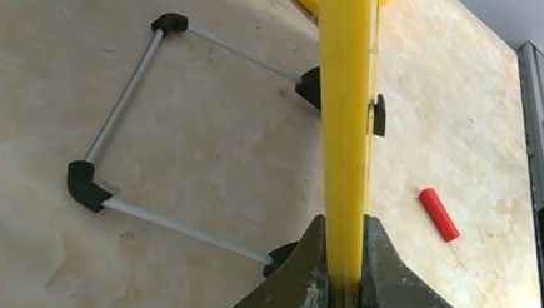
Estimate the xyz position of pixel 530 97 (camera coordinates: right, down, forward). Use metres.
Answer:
(0.349, -0.077, 0.689)

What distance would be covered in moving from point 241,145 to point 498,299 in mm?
220

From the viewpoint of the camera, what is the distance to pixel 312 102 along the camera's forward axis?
381 millimetres

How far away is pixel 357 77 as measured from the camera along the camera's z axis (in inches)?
2.85

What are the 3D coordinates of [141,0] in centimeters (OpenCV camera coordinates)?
(-8.1, -9.7, 35.6)

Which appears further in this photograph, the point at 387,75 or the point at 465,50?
the point at 465,50

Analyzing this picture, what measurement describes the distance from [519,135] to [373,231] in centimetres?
51.3

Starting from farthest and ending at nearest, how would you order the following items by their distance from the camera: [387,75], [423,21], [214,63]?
[423,21] > [387,75] > [214,63]

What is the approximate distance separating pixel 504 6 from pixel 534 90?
0.571 feet

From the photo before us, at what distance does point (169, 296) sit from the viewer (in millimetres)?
247

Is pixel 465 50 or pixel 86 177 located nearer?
pixel 86 177

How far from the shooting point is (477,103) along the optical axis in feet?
1.858

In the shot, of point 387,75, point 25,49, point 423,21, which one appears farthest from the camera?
point 423,21

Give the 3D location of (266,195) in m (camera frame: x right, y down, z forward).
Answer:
(-0.002, 0.024, 0.314)

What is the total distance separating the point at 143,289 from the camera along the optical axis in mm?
242

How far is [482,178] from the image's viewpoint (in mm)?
474

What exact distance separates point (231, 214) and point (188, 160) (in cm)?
3.8

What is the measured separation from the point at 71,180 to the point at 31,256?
0.124 ft

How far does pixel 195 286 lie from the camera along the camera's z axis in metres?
0.256

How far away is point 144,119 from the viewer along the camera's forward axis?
0.983 ft

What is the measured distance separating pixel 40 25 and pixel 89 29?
1.03 inches

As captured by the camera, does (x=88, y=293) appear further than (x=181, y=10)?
No

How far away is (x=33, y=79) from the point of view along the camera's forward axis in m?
0.277
